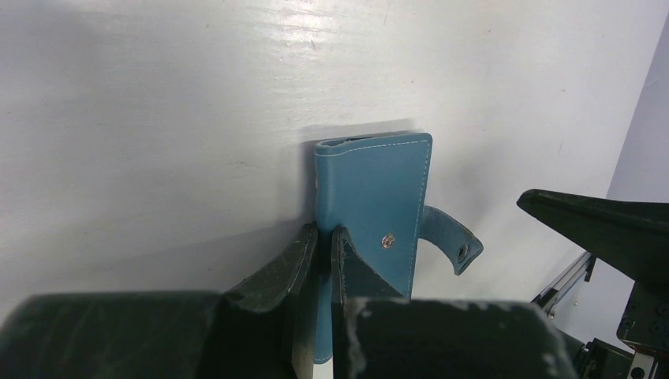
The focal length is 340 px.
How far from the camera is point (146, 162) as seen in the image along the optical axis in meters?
0.103

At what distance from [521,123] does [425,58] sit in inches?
5.58

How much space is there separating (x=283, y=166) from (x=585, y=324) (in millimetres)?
804

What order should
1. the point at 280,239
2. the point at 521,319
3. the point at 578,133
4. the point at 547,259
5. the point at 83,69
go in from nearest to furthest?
the point at 521,319, the point at 83,69, the point at 280,239, the point at 578,133, the point at 547,259

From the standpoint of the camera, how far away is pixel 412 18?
15.9 cm

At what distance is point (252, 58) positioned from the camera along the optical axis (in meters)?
0.115

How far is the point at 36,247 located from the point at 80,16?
0.062 meters

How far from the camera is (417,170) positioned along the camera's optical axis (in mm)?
178

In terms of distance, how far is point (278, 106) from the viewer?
0.418 feet

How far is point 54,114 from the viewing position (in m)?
0.086

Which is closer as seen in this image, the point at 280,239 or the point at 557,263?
the point at 280,239

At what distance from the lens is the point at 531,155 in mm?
303

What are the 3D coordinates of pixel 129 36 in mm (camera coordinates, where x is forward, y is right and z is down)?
(92, -57, -42)

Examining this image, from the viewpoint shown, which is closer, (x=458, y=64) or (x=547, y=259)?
(x=458, y=64)

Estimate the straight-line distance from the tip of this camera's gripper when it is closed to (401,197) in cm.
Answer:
4.8

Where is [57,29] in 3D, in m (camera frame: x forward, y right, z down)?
(0.082, -0.068, -0.040)

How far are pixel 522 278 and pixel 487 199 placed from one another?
18.5cm

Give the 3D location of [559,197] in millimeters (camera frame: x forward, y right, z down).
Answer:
(172, 112, 2)

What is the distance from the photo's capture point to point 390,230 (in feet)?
0.587

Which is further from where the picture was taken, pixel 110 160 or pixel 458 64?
pixel 458 64

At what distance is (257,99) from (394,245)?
4.17 inches

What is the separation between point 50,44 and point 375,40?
0.112 meters

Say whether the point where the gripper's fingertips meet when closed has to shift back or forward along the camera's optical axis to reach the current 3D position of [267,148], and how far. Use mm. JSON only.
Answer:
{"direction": "back", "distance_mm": 21}

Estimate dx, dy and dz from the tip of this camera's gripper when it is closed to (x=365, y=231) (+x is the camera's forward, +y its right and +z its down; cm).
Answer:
(1.7, 1.8, 0.2)

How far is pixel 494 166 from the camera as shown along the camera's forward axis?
261mm

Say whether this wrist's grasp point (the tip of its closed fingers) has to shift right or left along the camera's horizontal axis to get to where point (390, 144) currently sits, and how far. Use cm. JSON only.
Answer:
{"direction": "right", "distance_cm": 2.8}

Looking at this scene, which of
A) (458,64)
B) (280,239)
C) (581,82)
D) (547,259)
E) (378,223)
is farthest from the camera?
(547,259)
